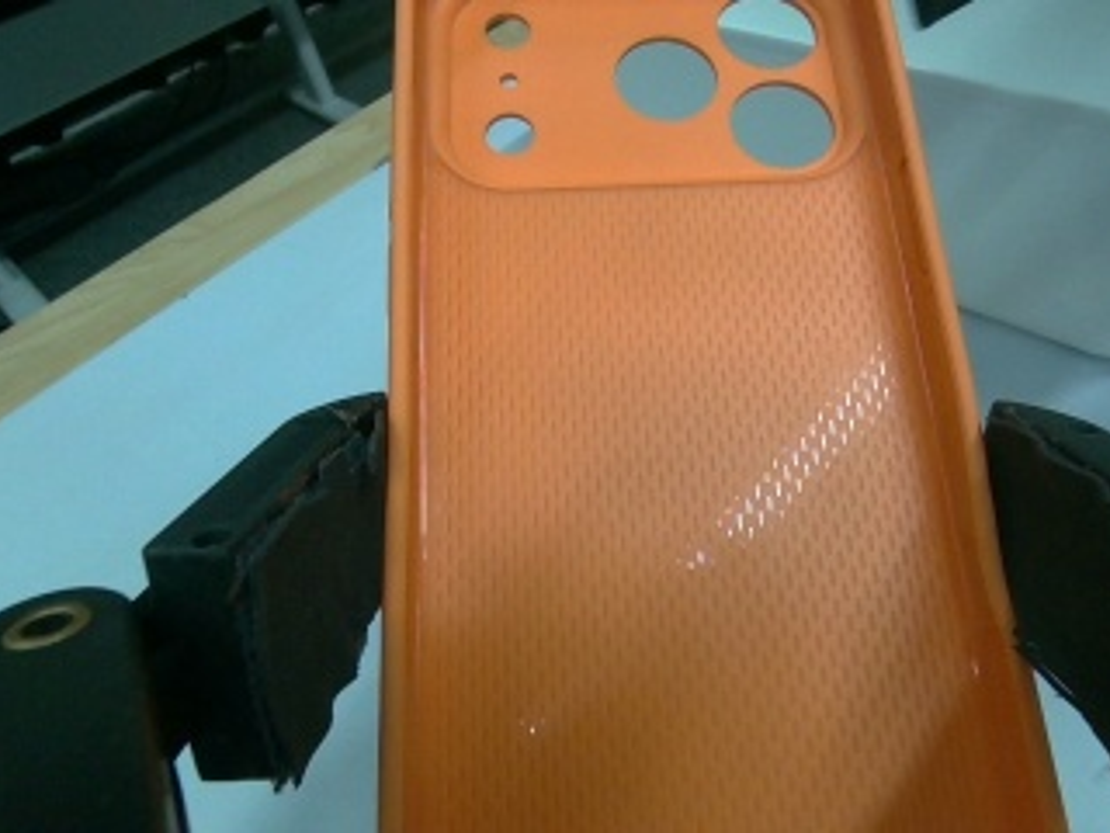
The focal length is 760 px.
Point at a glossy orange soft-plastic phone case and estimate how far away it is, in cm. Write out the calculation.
Pixel: (678, 432)
Edge pixels: (393, 416), (976, 416)
Size in the image = 976 − 393 = 583 px
Real size ≈ 6.9 cm
Depth = focal length × real size ÷ size in the image = 760 × 6.9 ÷ 583 = 9.0 cm
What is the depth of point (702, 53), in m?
0.12
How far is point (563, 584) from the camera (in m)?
0.09
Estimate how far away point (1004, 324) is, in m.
0.29
